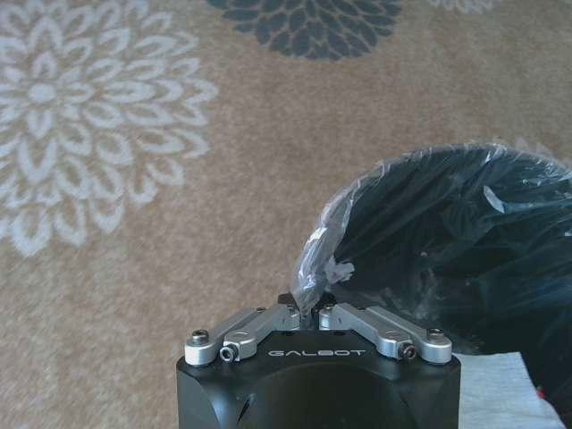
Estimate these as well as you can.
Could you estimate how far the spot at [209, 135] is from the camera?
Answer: 0.489m from the camera.
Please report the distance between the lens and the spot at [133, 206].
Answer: The depth is 0.436m.
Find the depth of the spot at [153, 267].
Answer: The camera is 0.415m from the spot at [153, 267].
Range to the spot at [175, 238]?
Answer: Somewhere near 0.432m.
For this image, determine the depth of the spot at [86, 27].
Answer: It's roughly 0.511m from the lens.
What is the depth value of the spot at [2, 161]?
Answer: 0.424m or so.
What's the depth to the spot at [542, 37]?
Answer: It's roughly 0.707m from the lens.
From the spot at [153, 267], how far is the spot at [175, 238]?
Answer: Around 0.044m, point to point.
